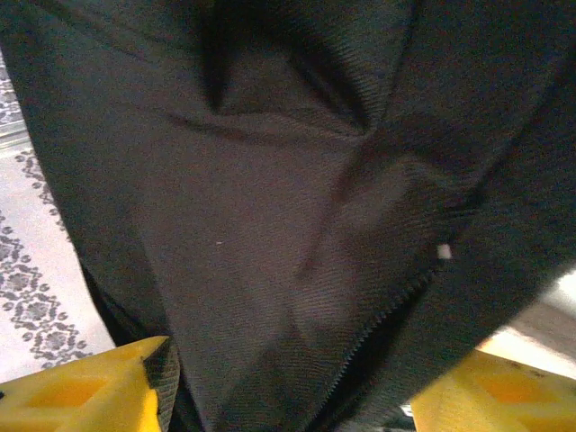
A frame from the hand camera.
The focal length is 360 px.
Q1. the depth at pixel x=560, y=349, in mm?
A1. 177 mm

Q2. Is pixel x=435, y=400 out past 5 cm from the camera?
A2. yes

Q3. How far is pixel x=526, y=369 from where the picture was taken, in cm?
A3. 7.1 cm

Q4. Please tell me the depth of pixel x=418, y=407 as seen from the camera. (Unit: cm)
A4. 8.4 cm

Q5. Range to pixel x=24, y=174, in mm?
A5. 654 mm

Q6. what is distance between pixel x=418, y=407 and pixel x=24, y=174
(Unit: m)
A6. 0.785 m

